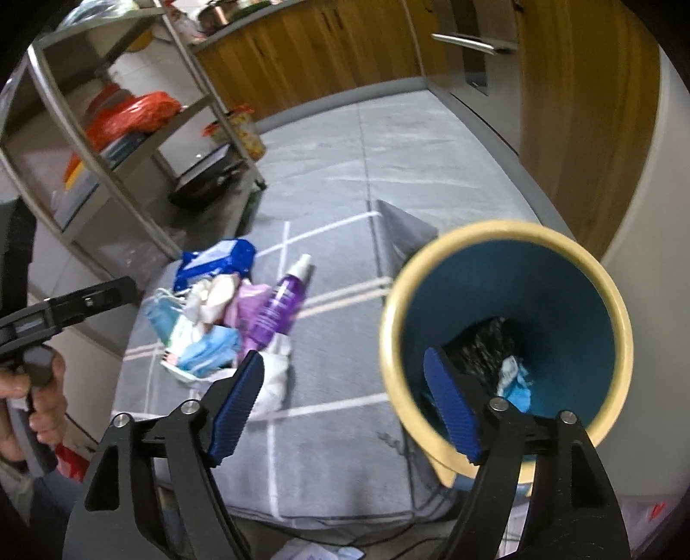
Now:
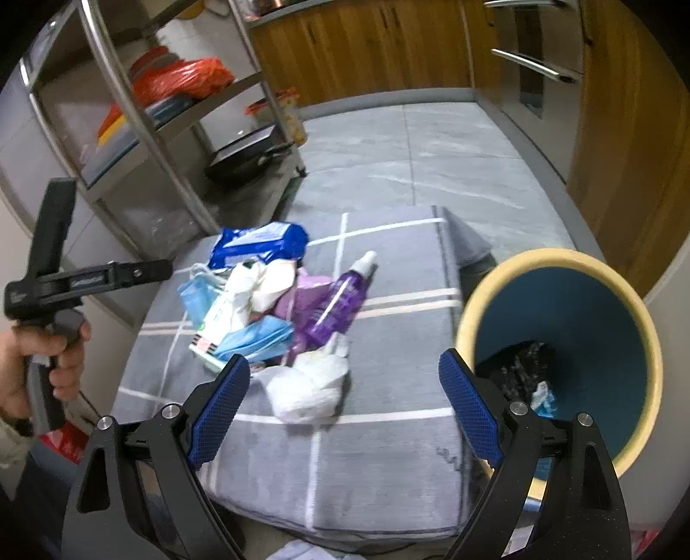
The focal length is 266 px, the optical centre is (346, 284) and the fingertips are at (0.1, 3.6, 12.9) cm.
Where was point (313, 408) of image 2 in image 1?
[262, 404]
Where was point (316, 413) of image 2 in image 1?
[265, 408]
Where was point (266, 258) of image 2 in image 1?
[216, 274]
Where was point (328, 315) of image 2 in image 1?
[269, 319]
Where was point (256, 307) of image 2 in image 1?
[205, 319]
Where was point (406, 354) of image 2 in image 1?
[343, 346]
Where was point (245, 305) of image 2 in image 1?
[196, 319]
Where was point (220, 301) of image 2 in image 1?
[183, 319]
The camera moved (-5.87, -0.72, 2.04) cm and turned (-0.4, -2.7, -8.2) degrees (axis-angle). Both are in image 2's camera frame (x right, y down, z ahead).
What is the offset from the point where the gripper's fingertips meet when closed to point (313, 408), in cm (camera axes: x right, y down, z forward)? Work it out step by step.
Same point in image 1: (262, 404)
Lens distortion: too large to triangulate
Depth: about 20.6 cm
Right of the camera: about -2.8 cm
Down from the camera: about 10.5 cm
From the fingertips = (right, down, depth) - fingertips = (-2.8, 10.5, 20.6) - (0.1, 3.6, 12.9) = (-2.9, 6.9, 7.7) cm
If I closed now, would that point be between the fingertips? no
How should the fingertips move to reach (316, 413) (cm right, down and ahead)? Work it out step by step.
Same point in image 1: (265, 408)
Lens distortion: too large to triangulate
Depth: about 21.0 cm
Right of the camera: about -2.6 cm
Down from the camera: about 11.3 cm
From the fingertips = (right, down, depth) - fingertips = (-2.6, 11.3, 21.0) - (0.1, 3.6, 12.9) = (-2.7, 7.7, 8.1) cm
If I closed now, would that point be between the fingertips? no
